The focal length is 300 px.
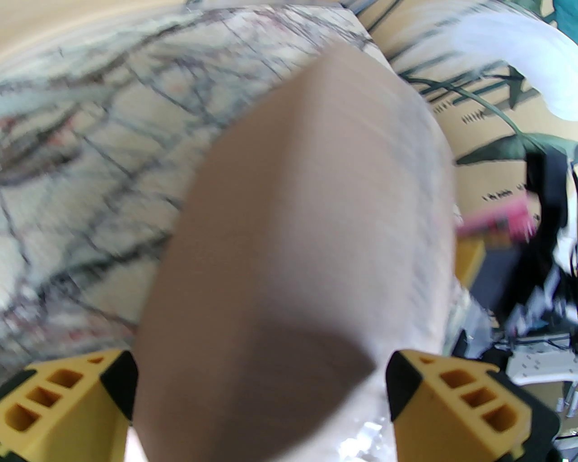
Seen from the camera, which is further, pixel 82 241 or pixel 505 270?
pixel 82 241

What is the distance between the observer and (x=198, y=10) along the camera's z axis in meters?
0.296

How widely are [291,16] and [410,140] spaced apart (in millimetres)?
373

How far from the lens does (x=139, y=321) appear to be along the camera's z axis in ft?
0.698

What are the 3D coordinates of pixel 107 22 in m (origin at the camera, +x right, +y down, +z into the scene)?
(-0.167, -0.215, 0.233)

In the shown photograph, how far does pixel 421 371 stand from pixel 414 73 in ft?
2.173

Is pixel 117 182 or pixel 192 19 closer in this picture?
pixel 117 182

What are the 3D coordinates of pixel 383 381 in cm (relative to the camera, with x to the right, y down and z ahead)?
(4.7, 6.2, 9.7)

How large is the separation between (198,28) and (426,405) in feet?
1.236

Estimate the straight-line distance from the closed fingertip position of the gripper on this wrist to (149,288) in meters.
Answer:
0.155

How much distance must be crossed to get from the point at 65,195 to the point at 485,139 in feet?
2.356

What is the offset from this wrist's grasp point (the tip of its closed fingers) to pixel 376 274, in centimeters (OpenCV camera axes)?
(4.7, -2.6, 1.3)

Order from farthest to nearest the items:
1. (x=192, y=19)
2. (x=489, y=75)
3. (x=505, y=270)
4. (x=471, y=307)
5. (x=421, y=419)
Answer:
1. (x=471, y=307)
2. (x=489, y=75)
3. (x=192, y=19)
4. (x=505, y=270)
5. (x=421, y=419)

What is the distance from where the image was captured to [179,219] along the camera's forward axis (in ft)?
0.797

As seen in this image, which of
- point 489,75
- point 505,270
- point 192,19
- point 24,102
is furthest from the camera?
point 489,75

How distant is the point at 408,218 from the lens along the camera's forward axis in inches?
4.76

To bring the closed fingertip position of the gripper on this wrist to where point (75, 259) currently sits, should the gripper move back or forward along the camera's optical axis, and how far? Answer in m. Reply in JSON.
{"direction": "forward", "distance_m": 0.103}

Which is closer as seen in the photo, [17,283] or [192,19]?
[17,283]

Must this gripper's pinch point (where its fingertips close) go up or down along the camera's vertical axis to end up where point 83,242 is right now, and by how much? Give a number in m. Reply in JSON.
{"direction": "up", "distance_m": 0.030}

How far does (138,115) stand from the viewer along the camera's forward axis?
0.787 feet

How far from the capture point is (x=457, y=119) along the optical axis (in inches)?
20.50

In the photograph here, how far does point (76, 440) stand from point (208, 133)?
266mm

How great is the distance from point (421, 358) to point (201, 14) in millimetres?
390

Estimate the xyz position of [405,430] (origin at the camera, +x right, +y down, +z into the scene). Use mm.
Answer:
(46, 68, 70)

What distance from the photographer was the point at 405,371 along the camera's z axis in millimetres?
78

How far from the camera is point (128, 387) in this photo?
0.273 ft

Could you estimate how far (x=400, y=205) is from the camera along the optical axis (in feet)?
0.390
